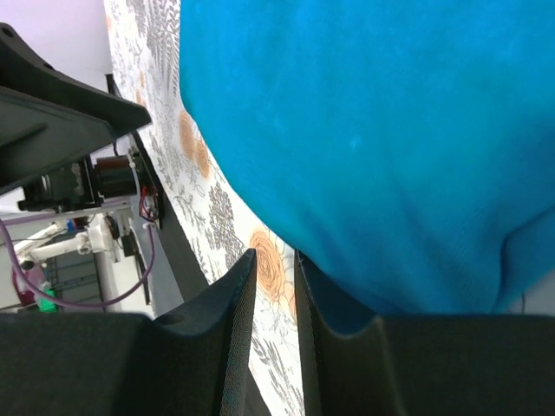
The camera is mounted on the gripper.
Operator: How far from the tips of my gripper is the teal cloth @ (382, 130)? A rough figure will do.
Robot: 0.08 m
